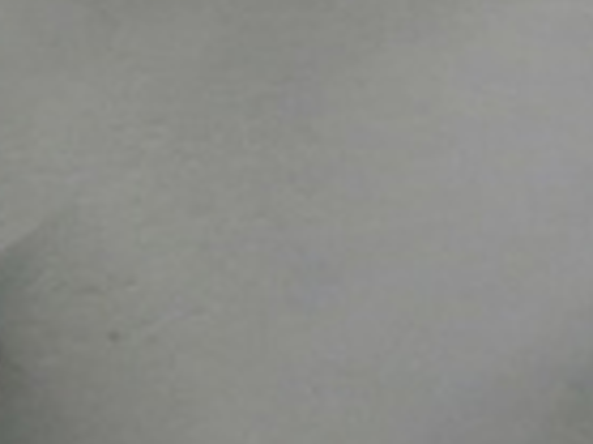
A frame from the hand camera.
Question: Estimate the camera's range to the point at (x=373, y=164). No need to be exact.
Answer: 4 inches

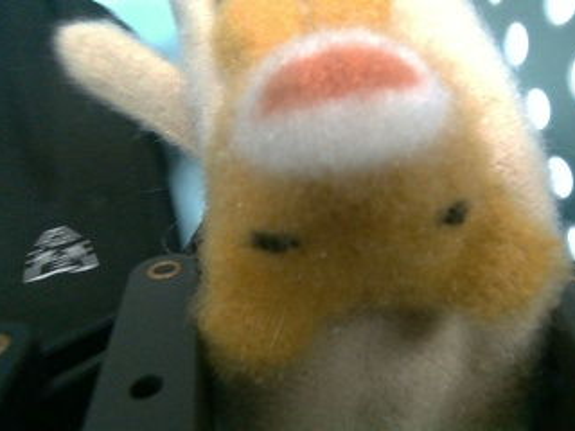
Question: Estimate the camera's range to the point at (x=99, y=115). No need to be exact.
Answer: 5 inches

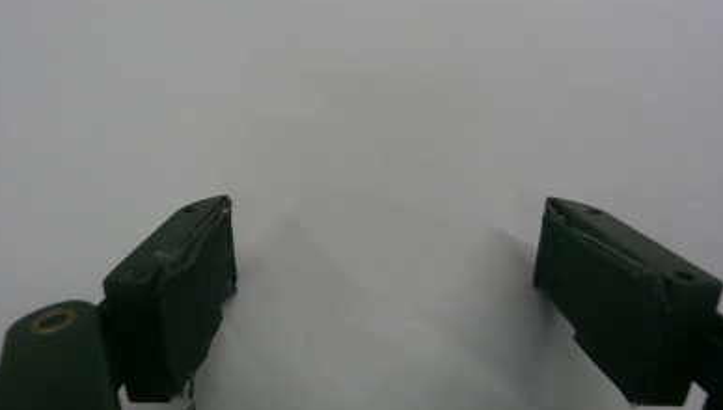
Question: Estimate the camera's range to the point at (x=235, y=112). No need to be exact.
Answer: 5 inches

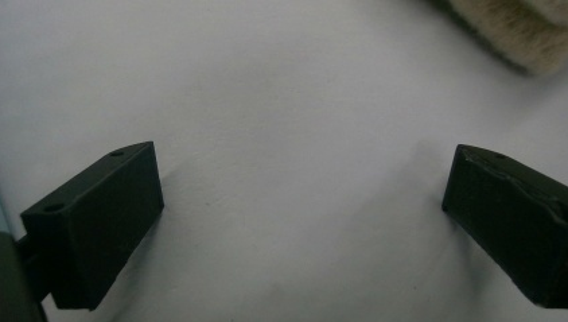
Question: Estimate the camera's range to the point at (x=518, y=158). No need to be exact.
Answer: 4 inches

